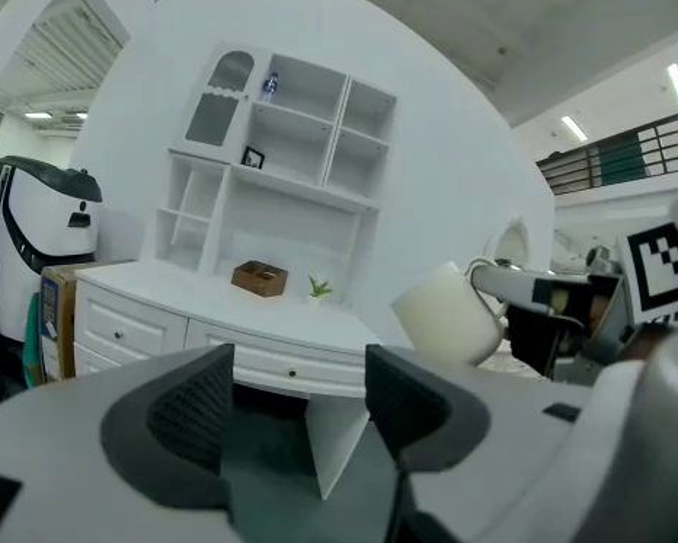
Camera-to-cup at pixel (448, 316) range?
197 mm
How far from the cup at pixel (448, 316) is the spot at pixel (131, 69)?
2166 mm
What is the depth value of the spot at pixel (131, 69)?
717 mm
